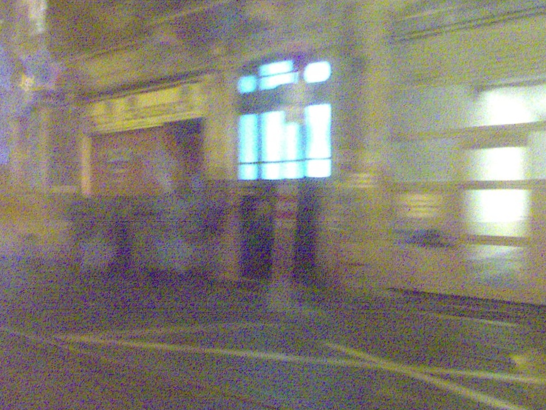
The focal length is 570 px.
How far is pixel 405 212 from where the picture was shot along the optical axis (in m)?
8.11

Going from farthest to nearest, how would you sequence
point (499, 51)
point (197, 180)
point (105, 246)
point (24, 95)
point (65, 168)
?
point (24, 95) → point (65, 168) → point (197, 180) → point (105, 246) → point (499, 51)

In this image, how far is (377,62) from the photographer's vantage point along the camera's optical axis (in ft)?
26.6

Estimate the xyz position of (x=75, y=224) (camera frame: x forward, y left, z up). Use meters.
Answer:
(10.43, 3.77, -0.36)

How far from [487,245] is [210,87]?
5081mm

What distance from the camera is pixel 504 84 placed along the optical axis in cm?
737

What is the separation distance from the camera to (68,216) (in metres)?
10.5

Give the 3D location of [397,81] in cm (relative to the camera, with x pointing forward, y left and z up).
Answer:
(814, -172, 168)

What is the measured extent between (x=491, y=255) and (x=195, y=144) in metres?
5.75

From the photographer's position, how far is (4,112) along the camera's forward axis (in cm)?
1392

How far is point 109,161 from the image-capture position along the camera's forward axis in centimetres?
1158

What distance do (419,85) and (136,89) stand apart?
5.57 m

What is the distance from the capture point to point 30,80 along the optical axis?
13160 mm

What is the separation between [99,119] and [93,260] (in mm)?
3088

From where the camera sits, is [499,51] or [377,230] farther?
[377,230]

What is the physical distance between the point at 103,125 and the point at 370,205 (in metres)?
6.18

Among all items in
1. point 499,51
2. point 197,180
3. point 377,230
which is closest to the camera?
point 499,51

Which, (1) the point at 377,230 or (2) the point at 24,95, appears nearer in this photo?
(1) the point at 377,230

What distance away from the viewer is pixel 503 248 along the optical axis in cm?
730

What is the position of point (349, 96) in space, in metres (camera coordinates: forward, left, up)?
(8.35, -1.09, 1.53)

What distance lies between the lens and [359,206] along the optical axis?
819cm

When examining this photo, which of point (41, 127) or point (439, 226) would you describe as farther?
point (41, 127)

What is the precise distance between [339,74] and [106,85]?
6450 mm
